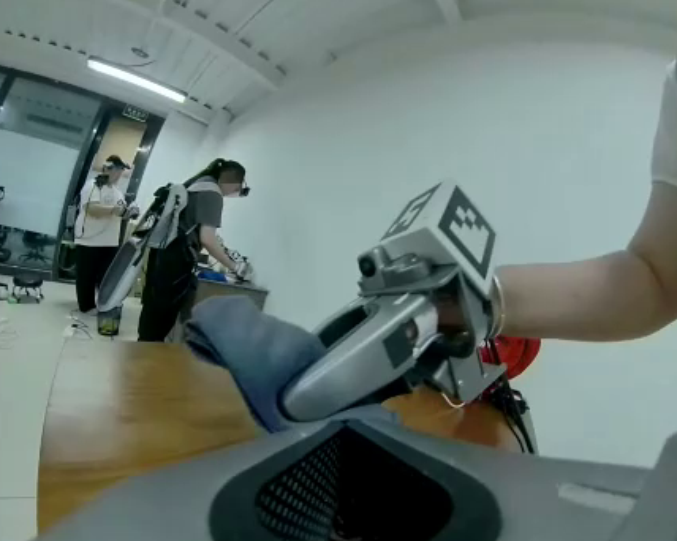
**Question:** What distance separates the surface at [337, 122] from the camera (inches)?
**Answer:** ~61.7 inches.

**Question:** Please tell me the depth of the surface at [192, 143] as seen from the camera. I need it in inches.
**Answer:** ~121.8 inches.

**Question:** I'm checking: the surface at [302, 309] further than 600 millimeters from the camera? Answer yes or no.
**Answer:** Yes.

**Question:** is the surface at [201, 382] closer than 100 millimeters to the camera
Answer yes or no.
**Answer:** No.

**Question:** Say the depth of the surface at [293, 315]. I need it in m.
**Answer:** ~1.420 meters.

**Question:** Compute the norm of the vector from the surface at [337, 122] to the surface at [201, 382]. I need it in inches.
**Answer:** ~69.0 inches.

